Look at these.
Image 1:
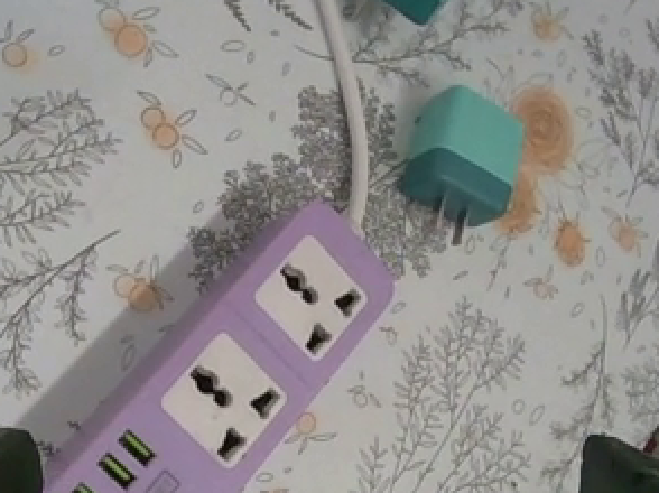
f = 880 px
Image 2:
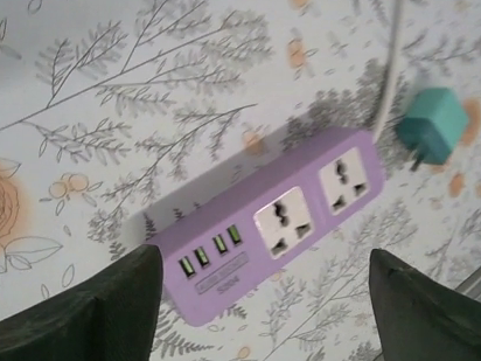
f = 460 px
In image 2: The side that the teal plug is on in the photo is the right.
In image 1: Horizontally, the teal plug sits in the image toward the right.
